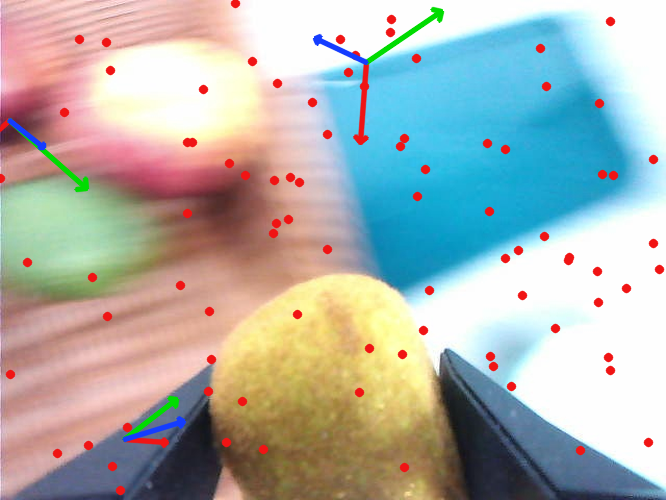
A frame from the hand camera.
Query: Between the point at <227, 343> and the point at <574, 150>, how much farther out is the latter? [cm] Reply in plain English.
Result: Roughly 22.6 cm.
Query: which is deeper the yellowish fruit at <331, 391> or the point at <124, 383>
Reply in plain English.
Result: The point at <124, 383> is deeper.
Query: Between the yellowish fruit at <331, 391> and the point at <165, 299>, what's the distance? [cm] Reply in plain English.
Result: ~18.7 cm
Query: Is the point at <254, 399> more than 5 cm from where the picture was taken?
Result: yep
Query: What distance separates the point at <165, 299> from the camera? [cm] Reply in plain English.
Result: I'd say 25.3 cm.
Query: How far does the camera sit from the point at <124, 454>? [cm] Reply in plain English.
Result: Roughly 7.7 cm.
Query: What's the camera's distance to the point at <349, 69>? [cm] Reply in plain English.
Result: Roughly 31.5 cm from the viewpoint.
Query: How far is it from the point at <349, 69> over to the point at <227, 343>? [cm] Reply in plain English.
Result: roughly 25.4 cm
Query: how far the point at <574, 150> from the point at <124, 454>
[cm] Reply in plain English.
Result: I get 33.9 cm.
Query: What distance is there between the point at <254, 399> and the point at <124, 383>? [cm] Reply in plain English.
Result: Roughly 18.1 cm.
